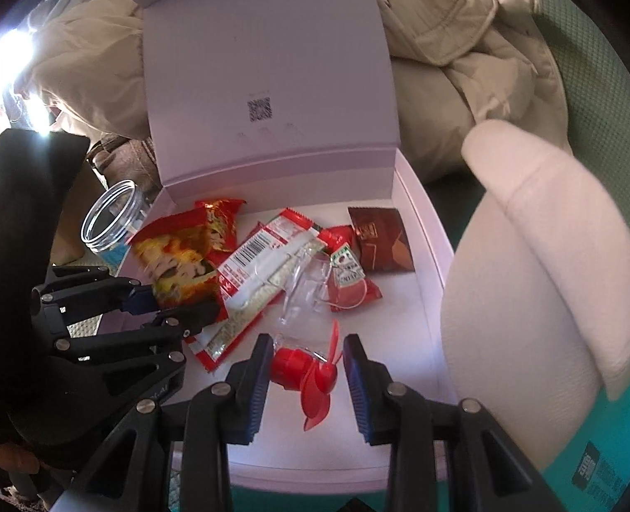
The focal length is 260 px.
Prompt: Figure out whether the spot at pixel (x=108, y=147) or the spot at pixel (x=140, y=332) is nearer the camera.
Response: spot at pixel (x=140, y=332)

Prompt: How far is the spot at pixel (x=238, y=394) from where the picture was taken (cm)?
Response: 7.3

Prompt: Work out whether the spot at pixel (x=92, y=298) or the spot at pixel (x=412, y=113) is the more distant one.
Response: spot at pixel (x=412, y=113)

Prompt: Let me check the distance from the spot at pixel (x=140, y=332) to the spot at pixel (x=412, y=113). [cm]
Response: 24.9

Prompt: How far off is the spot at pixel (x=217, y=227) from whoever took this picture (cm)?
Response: 20.5

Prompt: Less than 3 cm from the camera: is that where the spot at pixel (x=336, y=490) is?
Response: No

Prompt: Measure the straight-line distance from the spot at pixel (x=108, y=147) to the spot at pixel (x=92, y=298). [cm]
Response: 31.0

